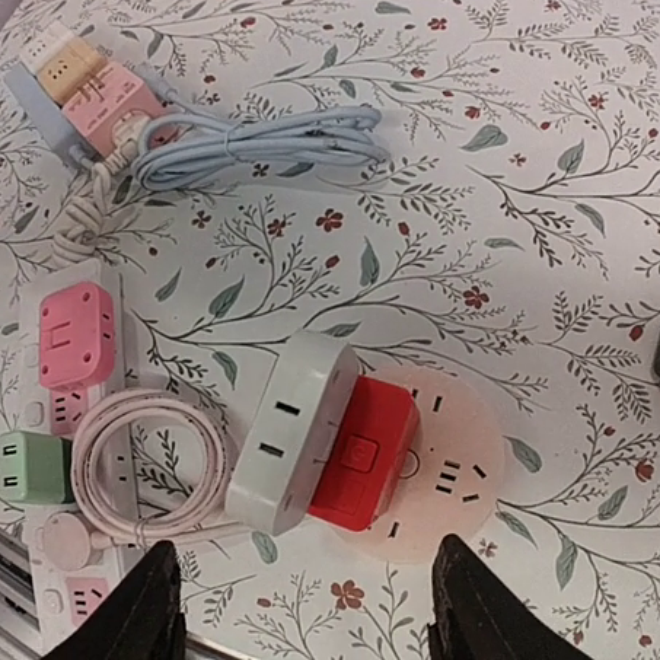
**If the red socket block at x=75, y=324 and the red cube socket at x=379, y=426 were towed in a line straight toward the camera, would the red cube socket at x=379, y=426 be in front?**
yes

**Sliding the round pink socket at x=453, y=469 straight sideways in the image until it meets the red socket block at x=75, y=324, which direction would it travel: left or right?**
left

**Scanning the picture left to right like English text, which would you reach first, the red socket block at x=75, y=324 or the round pink socket at x=453, y=469?**
the red socket block

**If the red socket block at x=75, y=324 were picked up and set down right beside the red cube socket at x=379, y=426, would it have moved mostly toward the camera or away from the camera?**
toward the camera

**If this photo were cut into a left photo and a right photo, which one, left or right, would the floral cloth at x=570, y=131 mostly be missing from?**
left

